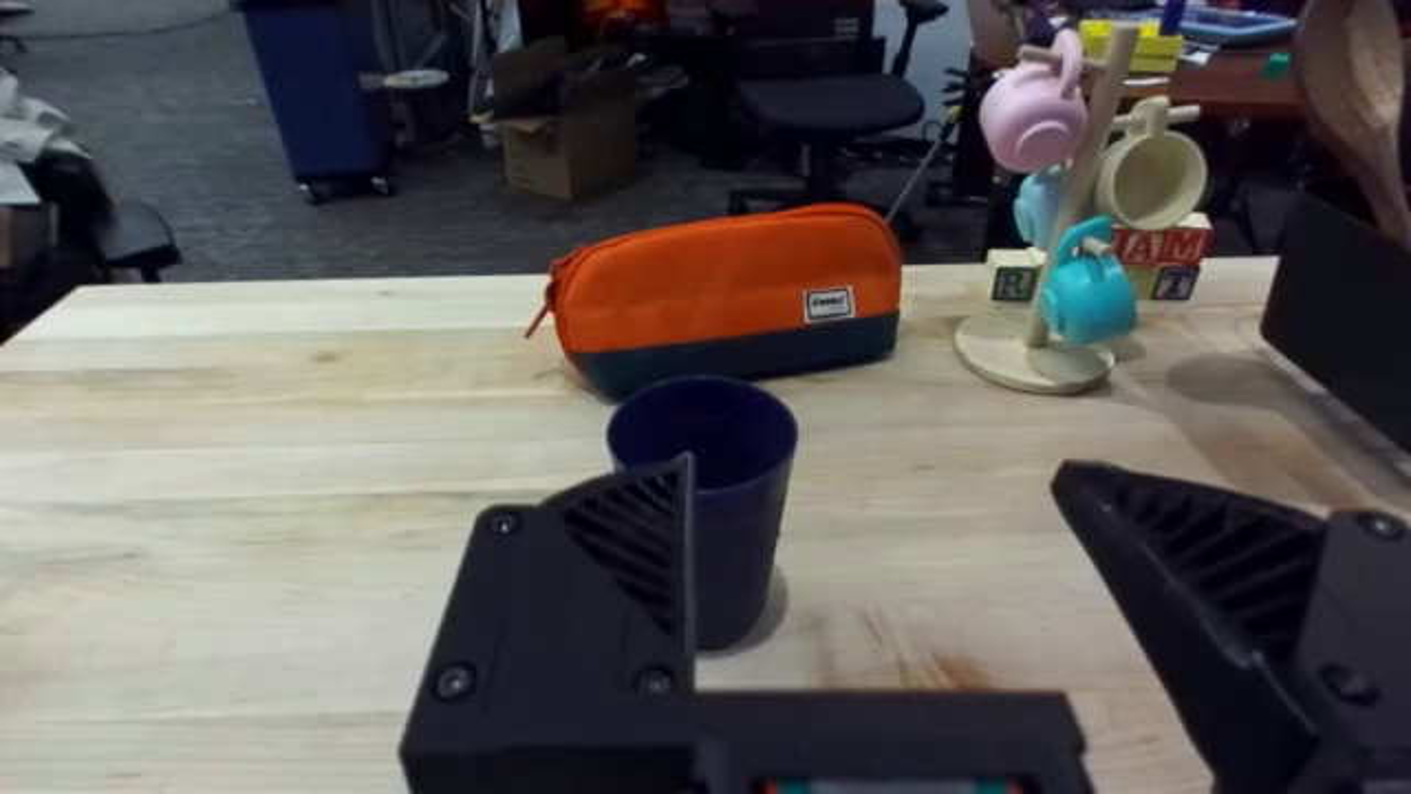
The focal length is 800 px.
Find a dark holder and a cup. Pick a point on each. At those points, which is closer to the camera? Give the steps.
Dark holder: at (1334, 327), depth ≈ 44.5 cm
Cup: at (713, 417), depth ≈ 35.5 cm
Compare the depths: 35.5 < 44.5
Closer to the camera: cup
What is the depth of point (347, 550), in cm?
41.6
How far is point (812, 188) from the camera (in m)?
2.97
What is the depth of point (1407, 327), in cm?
39.8
